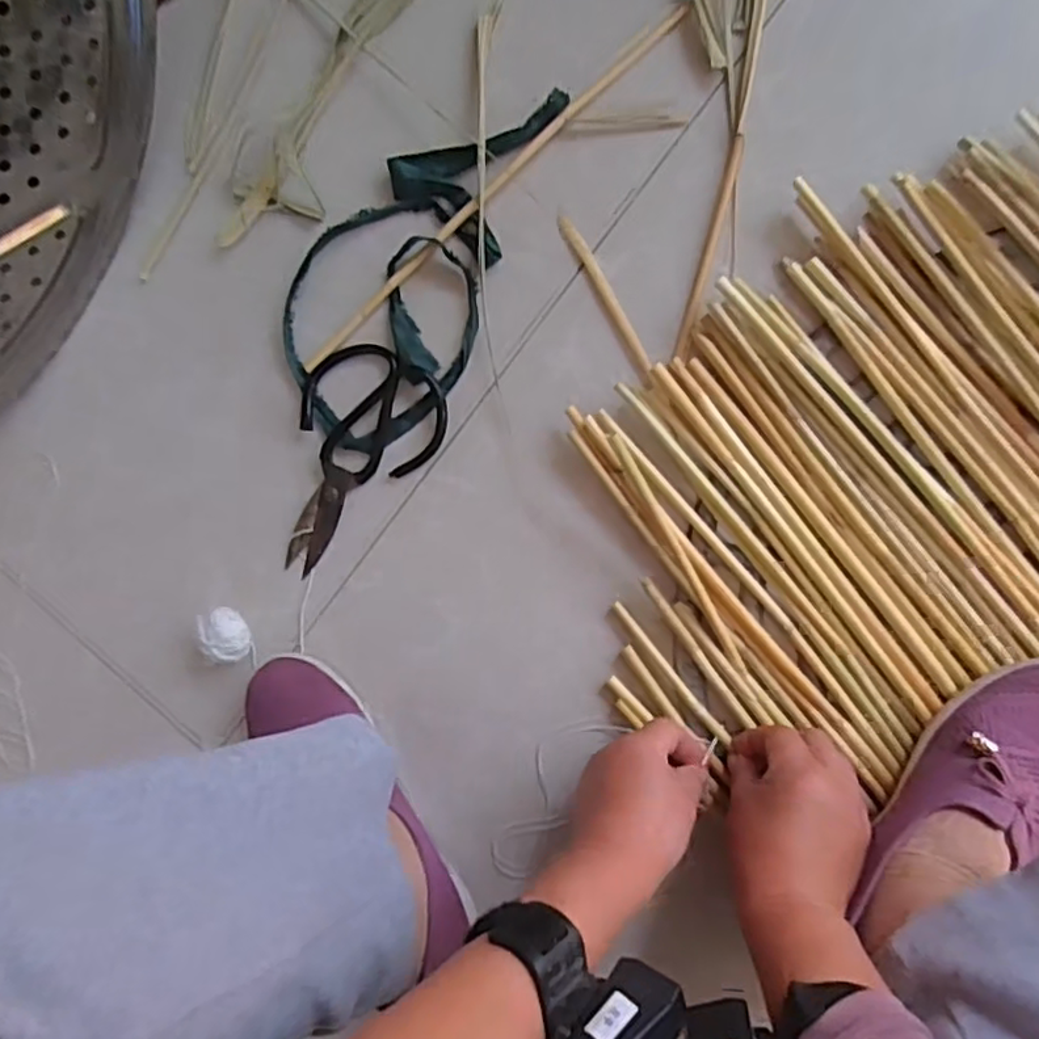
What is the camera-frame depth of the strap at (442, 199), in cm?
54.5
